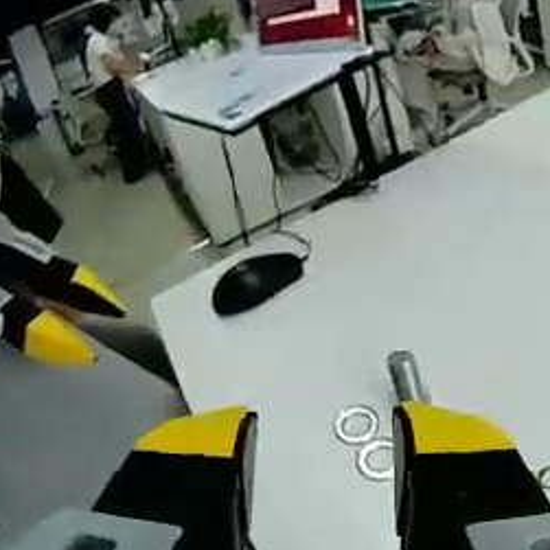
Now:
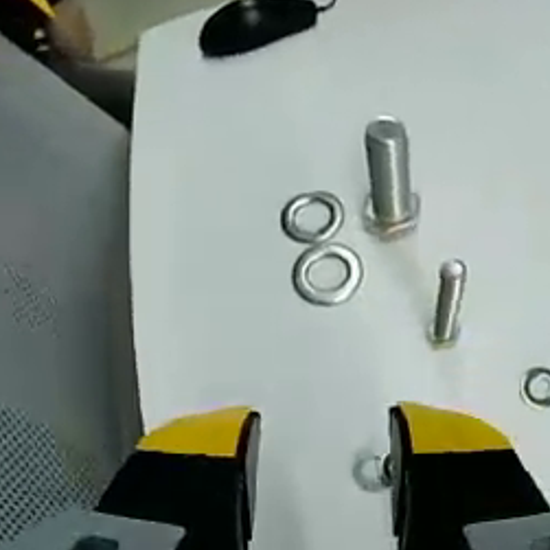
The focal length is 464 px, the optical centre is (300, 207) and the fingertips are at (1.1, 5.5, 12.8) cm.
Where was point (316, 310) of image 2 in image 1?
[379, 485]
